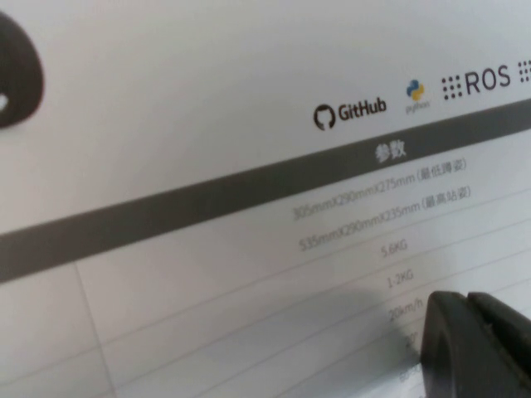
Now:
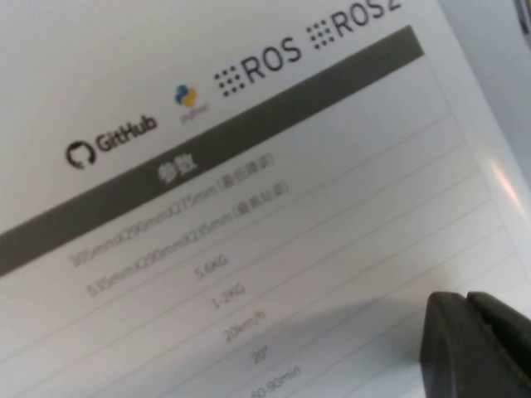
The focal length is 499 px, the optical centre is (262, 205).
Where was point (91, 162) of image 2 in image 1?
[330, 126]
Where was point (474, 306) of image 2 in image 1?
on the gripper
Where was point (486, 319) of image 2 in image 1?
on the gripper
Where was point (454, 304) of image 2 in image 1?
on the gripper
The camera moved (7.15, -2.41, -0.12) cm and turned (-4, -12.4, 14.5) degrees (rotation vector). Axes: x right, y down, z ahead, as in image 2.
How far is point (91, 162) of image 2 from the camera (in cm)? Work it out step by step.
Match in image 1: (330, 126)
Lens distortion: small
Without the rotation = (330, 126) rotated by (4, 12.4, -14.5) degrees = (417, 55)
Disparity in x = 417 - 91 = 326 px
Pixels from centre = 417 - 262 = 155 px
Depth = (focal length · move right - pixels from centre · move ahead) / disparity = (499 · 7.15 - 155 · (-0.12)) / 326 = (3567.85 - (-18.6)) / 326 = 3586.45 / 326 = 11.0 cm
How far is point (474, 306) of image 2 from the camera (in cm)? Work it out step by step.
Match in image 1: it moves with the camera, so can't triangulate
Estimated depth ≈ 10.3 cm
